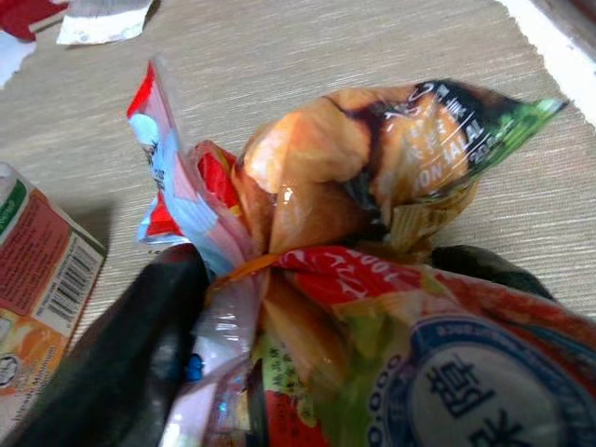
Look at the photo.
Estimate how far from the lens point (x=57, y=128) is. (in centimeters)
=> 22 cm.
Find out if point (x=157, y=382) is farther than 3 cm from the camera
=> Yes.
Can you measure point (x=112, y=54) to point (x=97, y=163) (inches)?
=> 4 in.
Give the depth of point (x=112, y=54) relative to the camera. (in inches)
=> 10 in.
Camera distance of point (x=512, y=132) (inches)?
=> 3 in.
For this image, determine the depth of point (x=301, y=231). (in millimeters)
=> 77 mm.
